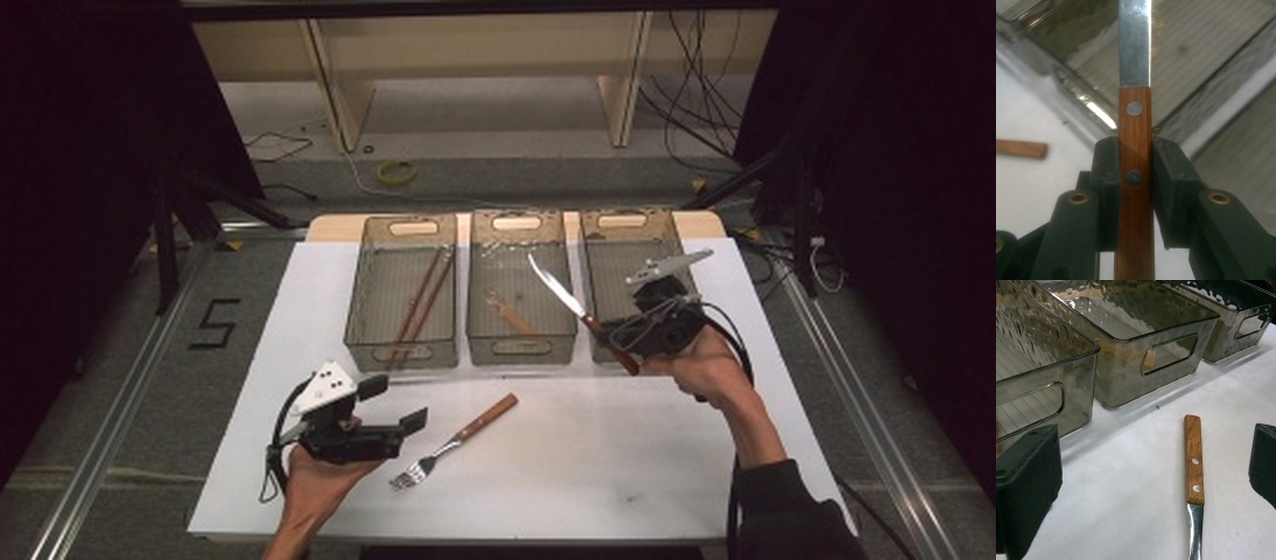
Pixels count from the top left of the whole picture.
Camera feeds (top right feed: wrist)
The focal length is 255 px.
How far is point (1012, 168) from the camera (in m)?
0.25
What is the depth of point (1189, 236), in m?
0.07
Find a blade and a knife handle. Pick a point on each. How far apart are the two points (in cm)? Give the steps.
Blade: pixel (1134, 40), depth ≈ 9.0 cm
Knife handle: pixel (1134, 145), depth ≈ 8.5 cm
Offset in the image plane ≈ 3.7 cm
Depth offset = 9.0 - 8.5 = 0.5 cm
Straight-line distance = sqrt(offset in the image plane^2 + depth offset^2) = sqrt(3.7^2 + 0.5^2) = 3.7 cm
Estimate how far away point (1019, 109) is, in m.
0.28
